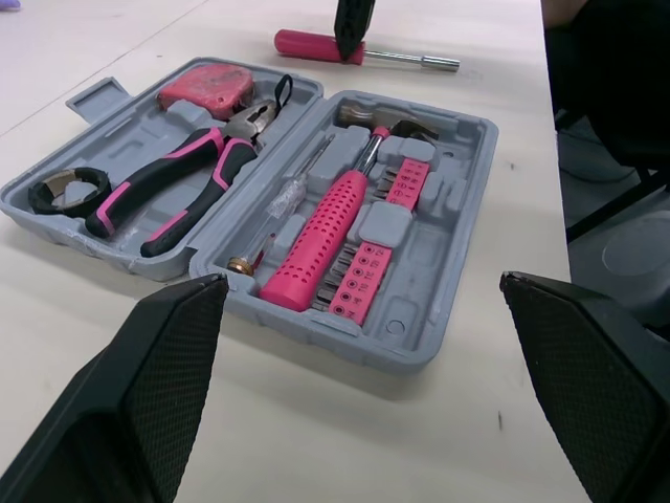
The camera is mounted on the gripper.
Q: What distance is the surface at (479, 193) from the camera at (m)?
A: 0.231 metres
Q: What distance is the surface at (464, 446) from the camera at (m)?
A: 0.158 metres
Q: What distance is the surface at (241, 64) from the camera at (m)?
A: 0.327 metres
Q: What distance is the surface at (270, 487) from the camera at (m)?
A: 0.146 metres
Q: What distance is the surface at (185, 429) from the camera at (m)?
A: 0.076 metres
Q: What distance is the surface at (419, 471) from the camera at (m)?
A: 0.151 metres
